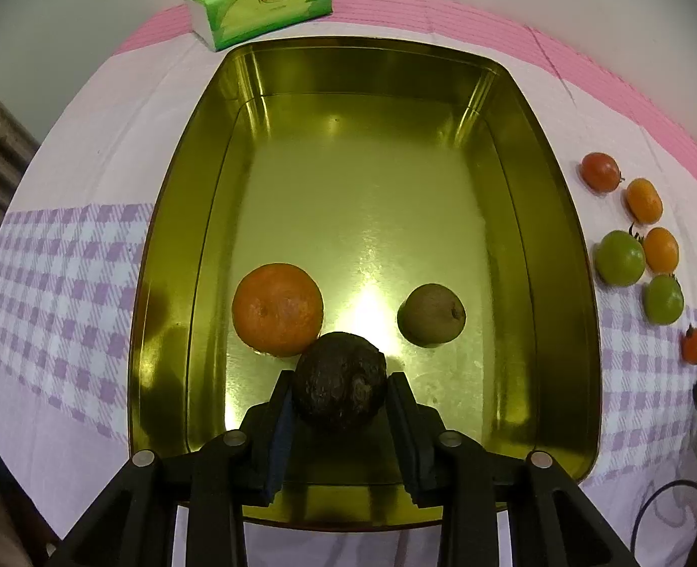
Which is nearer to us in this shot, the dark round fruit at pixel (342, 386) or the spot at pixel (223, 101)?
dark round fruit at pixel (342, 386)
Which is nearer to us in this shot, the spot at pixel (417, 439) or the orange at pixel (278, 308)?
spot at pixel (417, 439)
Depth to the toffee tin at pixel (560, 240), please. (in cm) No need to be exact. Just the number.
12
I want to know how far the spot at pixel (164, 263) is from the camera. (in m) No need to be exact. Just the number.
0.11
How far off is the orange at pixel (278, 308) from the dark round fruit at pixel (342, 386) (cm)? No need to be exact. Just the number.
4
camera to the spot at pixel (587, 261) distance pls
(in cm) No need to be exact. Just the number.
10
